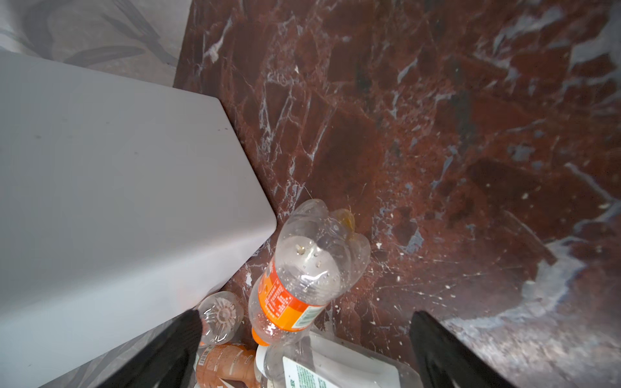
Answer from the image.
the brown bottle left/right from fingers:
9.7 centimeters left.
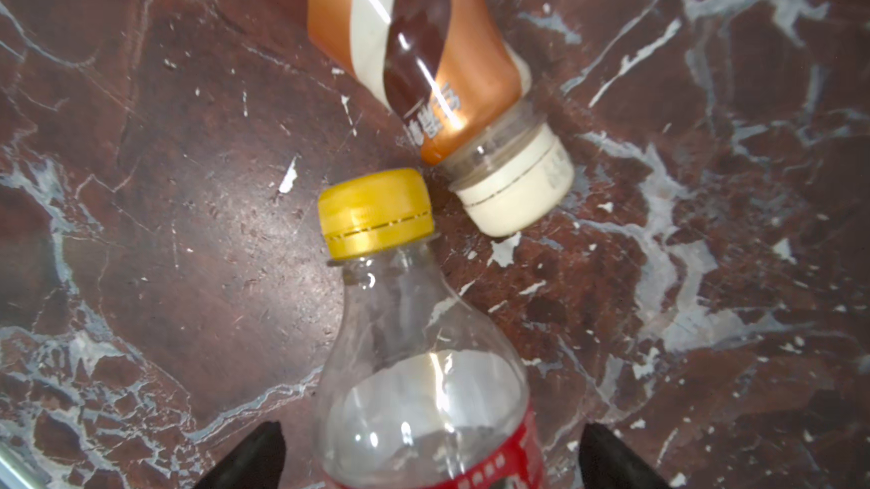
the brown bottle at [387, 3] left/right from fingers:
0.7 centimeters left.
